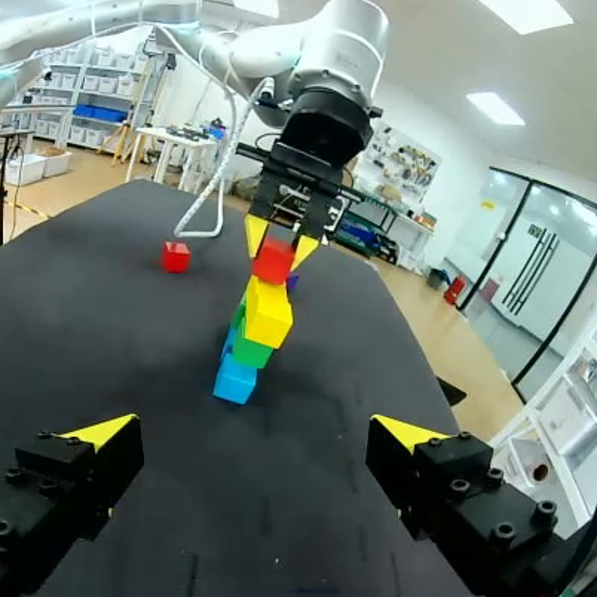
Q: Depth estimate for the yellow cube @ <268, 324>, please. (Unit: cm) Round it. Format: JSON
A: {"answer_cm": 25}
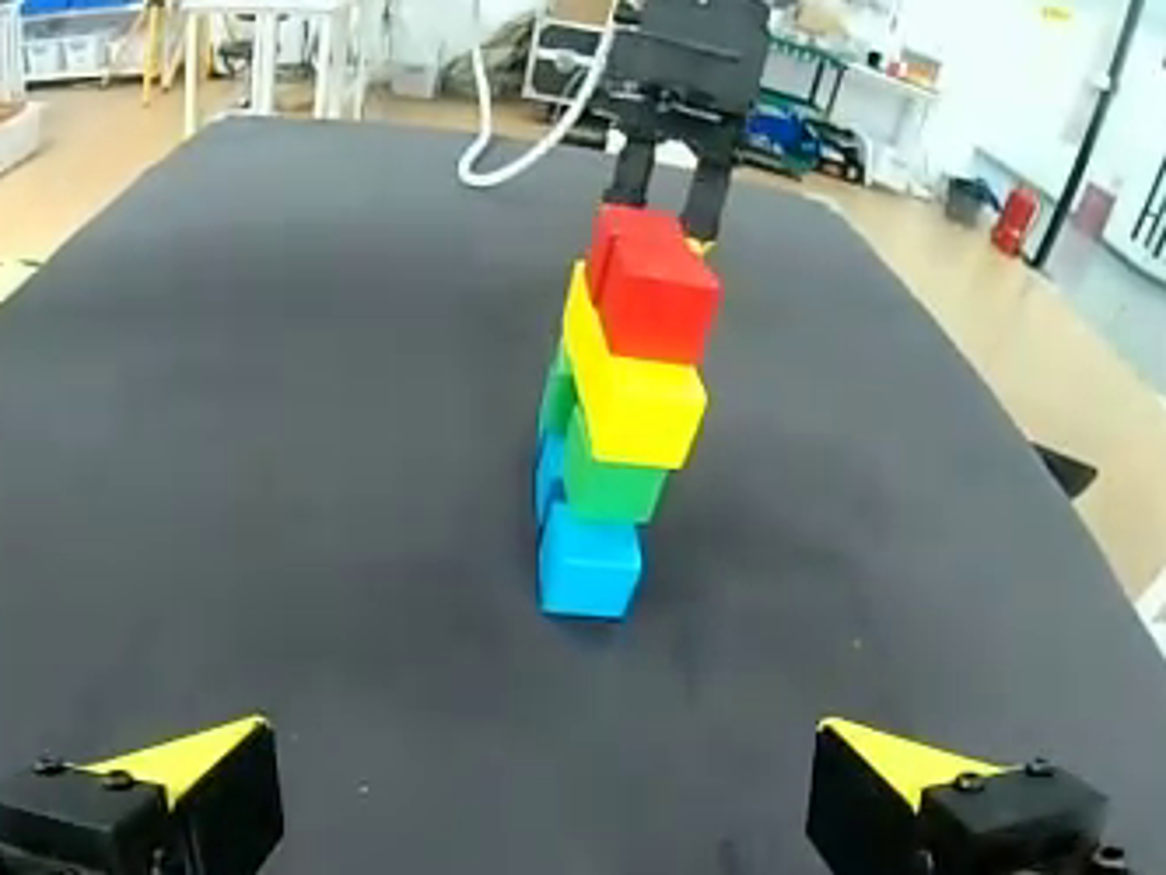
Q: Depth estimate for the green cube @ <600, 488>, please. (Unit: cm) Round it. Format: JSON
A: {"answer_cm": 25}
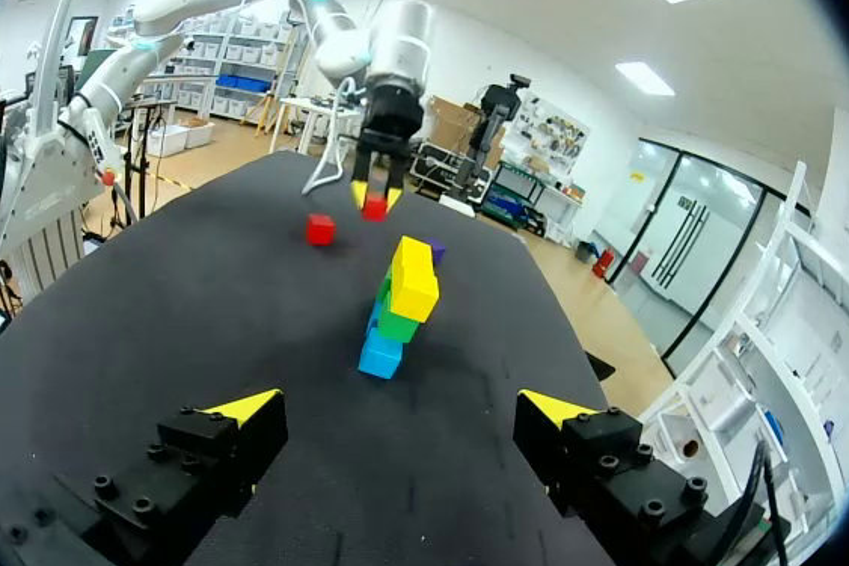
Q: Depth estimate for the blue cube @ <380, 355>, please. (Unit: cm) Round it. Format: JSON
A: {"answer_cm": 26}
